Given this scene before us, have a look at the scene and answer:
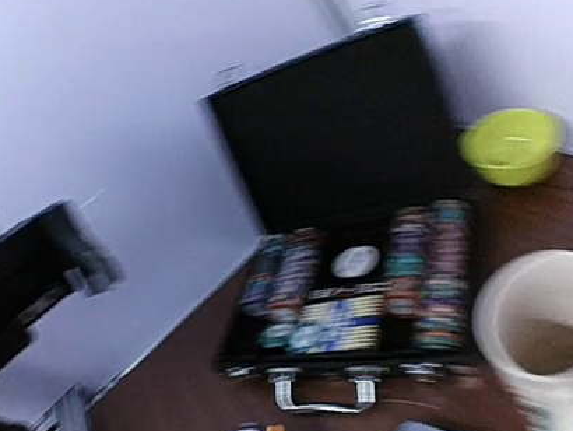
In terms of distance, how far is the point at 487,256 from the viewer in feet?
1.55

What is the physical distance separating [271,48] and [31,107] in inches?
14.37

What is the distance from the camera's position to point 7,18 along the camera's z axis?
1.691 feet

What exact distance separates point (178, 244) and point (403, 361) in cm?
43.3

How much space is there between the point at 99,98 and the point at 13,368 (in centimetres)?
44.7

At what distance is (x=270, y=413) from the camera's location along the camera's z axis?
47.5 centimetres

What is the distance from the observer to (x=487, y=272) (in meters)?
0.46

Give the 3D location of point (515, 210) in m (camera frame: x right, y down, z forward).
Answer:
(0.258, -0.008, 0.494)

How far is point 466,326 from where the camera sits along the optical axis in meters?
0.39

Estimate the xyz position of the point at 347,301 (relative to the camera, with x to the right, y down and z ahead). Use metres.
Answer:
(0.065, 0.091, 0.498)

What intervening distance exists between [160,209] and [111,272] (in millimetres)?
448

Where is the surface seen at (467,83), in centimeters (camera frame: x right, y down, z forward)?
(24.7, -18.2, 60.2)

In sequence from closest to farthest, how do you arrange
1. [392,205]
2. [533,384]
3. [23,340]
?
[533,384], [23,340], [392,205]

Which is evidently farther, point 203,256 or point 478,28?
point 203,256

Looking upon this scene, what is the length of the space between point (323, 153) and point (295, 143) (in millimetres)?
37

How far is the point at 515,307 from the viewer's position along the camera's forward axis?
0.28 meters

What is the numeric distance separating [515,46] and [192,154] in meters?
0.47

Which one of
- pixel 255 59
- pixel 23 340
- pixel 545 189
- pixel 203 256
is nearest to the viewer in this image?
pixel 23 340

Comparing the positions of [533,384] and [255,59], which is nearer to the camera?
[533,384]

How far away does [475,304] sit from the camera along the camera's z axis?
412 mm

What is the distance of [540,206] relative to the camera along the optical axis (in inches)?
18.82

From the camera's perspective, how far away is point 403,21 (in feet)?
1.52
